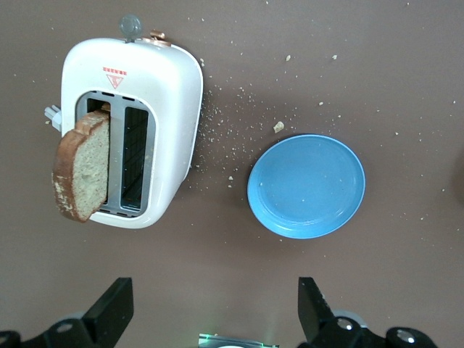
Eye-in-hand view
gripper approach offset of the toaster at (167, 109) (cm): 14.5
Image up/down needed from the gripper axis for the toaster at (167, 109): up
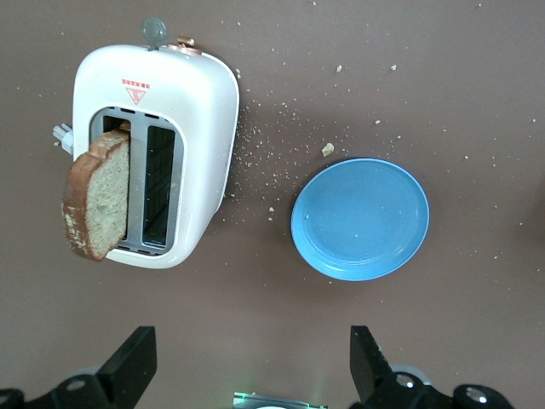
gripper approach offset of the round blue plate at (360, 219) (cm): 33.5
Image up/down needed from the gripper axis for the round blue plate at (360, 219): up
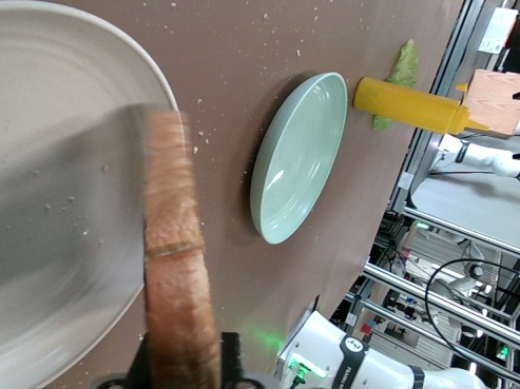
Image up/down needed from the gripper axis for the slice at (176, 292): up
